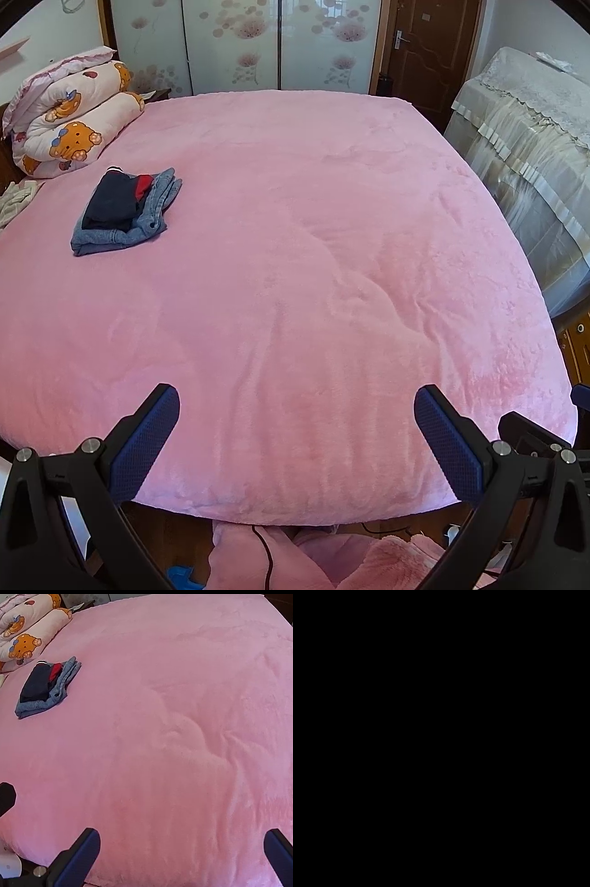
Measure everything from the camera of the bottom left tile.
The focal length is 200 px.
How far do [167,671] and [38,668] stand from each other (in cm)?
57.0

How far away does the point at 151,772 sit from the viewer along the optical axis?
410 mm

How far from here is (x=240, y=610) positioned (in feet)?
2.624

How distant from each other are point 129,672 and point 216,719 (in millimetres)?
341

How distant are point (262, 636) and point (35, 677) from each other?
3.059 ft

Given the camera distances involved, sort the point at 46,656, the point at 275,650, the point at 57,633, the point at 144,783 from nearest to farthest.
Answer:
the point at 144,783, the point at 275,650, the point at 46,656, the point at 57,633

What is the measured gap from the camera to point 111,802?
39.7cm

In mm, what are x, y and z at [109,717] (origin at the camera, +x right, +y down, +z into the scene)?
(-103, -65, 532)

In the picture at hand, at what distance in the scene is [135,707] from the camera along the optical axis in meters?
0.525

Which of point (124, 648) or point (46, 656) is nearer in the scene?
point (124, 648)

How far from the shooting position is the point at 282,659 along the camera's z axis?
515 mm

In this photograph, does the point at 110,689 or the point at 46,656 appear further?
the point at 46,656

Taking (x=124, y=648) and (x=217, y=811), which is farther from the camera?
(x=124, y=648)

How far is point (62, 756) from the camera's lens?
50.8cm

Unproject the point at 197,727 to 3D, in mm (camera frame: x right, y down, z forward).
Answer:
(118, -31, 442)

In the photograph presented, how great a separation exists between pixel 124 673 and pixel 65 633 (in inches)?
37.41

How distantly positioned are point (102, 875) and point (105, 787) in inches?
7.69

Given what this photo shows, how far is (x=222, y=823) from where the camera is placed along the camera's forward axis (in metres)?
0.317

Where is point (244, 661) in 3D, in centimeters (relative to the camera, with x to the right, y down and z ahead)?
(30.1, -27.0, 54.0)

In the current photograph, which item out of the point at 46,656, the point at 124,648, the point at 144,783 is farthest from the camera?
the point at 46,656

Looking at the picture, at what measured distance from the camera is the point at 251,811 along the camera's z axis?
313 millimetres

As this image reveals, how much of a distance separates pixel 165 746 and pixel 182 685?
8.13 inches

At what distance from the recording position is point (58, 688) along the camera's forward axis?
64.3cm
